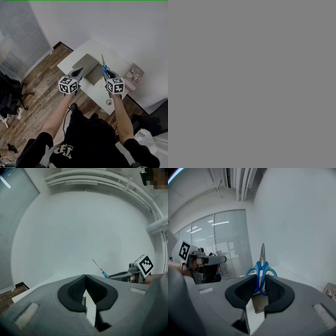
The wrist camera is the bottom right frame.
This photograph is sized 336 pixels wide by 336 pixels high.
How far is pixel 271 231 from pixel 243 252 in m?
1.089

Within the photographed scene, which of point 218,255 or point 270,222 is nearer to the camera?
point 270,222

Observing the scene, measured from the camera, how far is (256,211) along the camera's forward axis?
1177 millimetres

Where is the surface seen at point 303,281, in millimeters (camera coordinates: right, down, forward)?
(446, 274, 271)

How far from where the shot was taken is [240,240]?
1.518 meters

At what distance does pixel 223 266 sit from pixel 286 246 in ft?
5.873

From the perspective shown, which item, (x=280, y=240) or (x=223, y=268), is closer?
(x=280, y=240)

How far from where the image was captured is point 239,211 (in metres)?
1.386

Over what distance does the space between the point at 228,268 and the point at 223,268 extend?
0.170 meters

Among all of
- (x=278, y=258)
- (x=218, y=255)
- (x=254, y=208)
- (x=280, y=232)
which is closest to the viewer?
(x=280, y=232)

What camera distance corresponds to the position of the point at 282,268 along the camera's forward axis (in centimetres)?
57.3

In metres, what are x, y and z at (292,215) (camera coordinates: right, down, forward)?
(0.352, -0.328, 0.300)

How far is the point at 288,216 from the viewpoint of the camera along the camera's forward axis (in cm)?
35.3

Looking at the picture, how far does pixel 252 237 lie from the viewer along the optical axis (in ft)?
4.978

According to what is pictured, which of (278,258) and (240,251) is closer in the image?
(278,258)

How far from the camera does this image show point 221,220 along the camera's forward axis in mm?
1364

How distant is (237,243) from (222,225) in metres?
0.769

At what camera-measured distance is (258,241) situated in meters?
1.504

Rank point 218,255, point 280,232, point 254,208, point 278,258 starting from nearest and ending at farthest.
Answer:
point 280,232 → point 278,258 → point 254,208 → point 218,255

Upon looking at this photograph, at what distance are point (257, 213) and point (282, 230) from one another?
1.008m

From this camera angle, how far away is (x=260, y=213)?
95.8 cm

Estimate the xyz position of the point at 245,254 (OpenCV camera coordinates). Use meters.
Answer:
(-0.189, 0.063, 1.591)

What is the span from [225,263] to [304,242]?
185.0 cm
